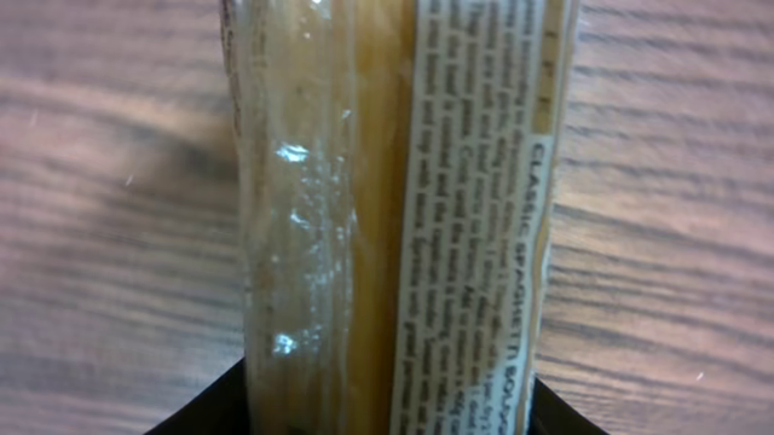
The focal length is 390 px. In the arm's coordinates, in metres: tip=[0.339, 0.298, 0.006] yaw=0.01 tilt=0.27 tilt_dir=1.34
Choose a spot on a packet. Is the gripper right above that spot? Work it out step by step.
Packet: at (399, 94)
Where the gripper would land: (382, 360)
Offset right in the image ≈ 0.001 m
Offset up in the image ≈ 0.059 m
Image right, in the arm's axes = (cos(yaw), sin(yaw)) = (cos(0.01), sin(0.01)) = (1.000, 0.010)
Image up, in the arm's axes = (-sin(yaw), cos(yaw)) = (-0.010, 1.000)
Move = offset right × image right + offset up × image up = 0.001 × (1.000, 0.010) + 0.059 × (-0.010, 1.000) = (0.000, 0.059) m
Goal = tip + move = (0.339, 0.298) + (0.000, 0.059) = (0.339, 0.357) m
Length of the move = √(0.000² + 0.059²) = 0.059 m
Lined up (within 0.02 m)? 0.059 ≥ 0.02, so no
